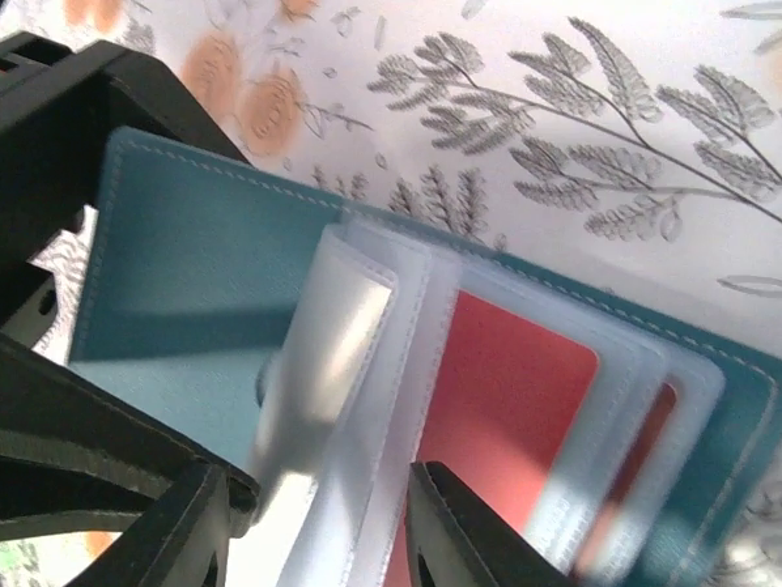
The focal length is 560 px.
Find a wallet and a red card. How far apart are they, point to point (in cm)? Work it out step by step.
Wallet: at (340, 343), depth: about 10.5 cm
Red card: at (517, 371), depth: about 10.7 cm
Offset in the image plane: about 3.4 cm
Depth offset = 10.7 - 10.5 = 0.2 cm
Total distance = sqrt(offset in the image plane^2 + depth offset^2) = sqrt(3.4^2 + 0.2^2) = 3.4 cm
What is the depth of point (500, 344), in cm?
10.8
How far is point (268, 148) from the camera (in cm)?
18.4
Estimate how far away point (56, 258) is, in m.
0.292
